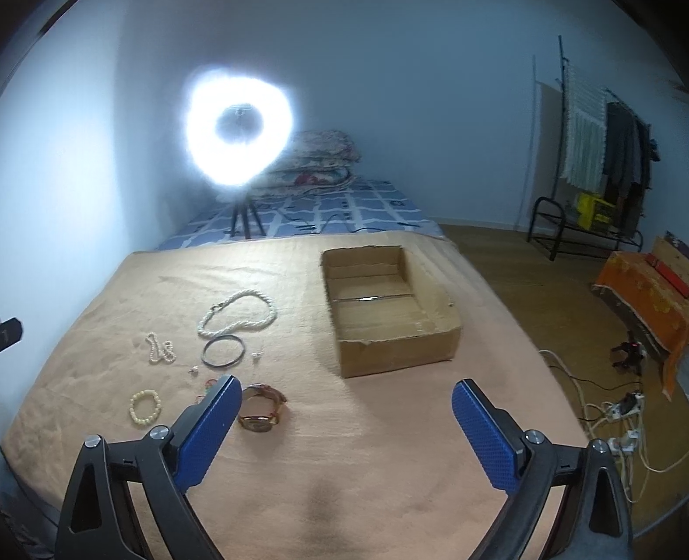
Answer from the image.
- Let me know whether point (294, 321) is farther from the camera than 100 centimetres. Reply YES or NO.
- NO
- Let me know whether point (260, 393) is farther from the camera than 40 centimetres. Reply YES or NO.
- NO
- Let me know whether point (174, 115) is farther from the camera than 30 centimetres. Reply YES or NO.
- YES
